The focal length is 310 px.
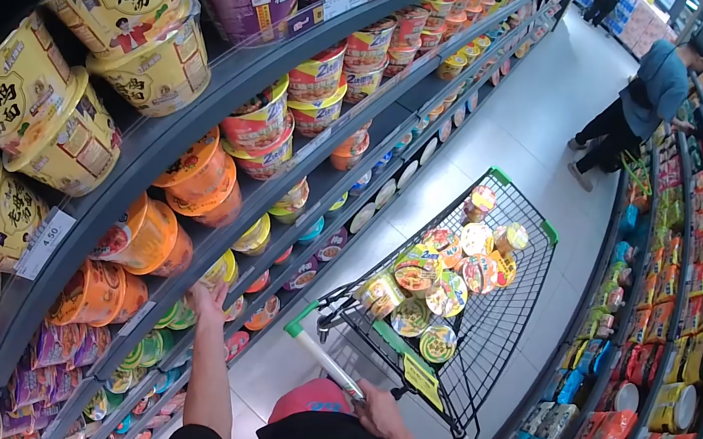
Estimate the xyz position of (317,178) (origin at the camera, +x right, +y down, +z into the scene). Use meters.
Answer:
(-0.093, -0.114, 0.864)

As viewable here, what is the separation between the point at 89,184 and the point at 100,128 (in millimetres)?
65

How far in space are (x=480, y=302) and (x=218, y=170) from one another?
1.06 m

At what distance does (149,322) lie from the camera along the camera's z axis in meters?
0.51

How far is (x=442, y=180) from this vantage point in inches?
69.10

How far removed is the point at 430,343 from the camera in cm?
97.2

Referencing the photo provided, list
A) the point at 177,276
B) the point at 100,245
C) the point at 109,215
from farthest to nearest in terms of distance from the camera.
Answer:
the point at 177,276 > the point at 100,245 > the point at 109,215

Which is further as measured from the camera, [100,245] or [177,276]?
[177,276]

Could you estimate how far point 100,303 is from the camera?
34.0cm

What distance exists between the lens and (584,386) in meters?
1.12

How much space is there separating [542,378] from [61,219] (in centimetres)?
203.6

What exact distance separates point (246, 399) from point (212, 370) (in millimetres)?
1028

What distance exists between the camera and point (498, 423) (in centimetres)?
130.7

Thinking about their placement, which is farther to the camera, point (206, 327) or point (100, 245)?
point (206, 327)

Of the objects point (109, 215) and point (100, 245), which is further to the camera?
point (100, 245)

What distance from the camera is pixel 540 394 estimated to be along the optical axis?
1.25 meters

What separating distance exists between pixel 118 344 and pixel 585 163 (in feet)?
9.01

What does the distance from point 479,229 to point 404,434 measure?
80.3 centimetres

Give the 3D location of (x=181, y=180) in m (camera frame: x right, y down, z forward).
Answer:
(-0.226, -0.059, 0.374)

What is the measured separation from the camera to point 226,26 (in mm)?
309

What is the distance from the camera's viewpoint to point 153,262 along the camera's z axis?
1.360 feet

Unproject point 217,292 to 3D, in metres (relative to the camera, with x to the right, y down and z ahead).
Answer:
(-0.313, 0.169, 0.666)

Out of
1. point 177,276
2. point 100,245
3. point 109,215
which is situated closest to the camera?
point 109,215
